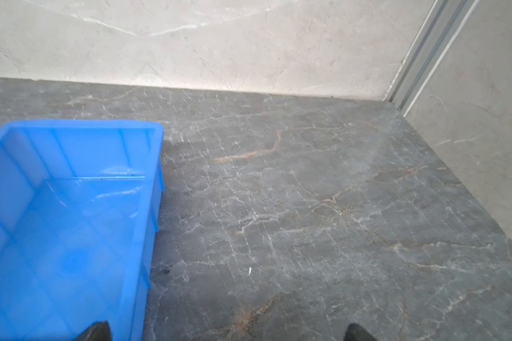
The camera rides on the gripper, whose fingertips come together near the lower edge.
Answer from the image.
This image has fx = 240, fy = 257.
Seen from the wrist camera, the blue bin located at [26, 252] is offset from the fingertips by 15.9 cm to the left.
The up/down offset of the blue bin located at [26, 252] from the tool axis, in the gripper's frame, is 3.6 cm down.
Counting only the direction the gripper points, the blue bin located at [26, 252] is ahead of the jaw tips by 9.1 cm.
